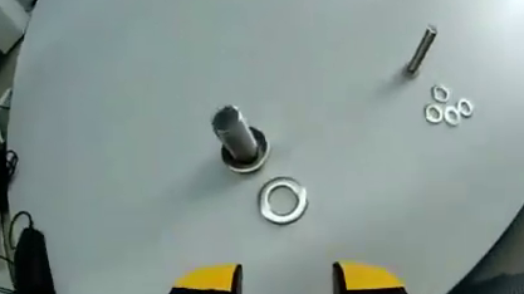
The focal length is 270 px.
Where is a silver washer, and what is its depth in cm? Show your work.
Location: (280, 182)
Edge pixels: (259, 201), (307, 201)
Apparent size = 307 - 259 = 48 px
True size: about 3.6 cm
Distance = focal length * true size / apparent size = 270 * 3.6 / 48 = 20.2 cm
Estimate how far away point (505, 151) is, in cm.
19.5
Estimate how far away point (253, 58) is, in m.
0.246
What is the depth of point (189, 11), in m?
0.281
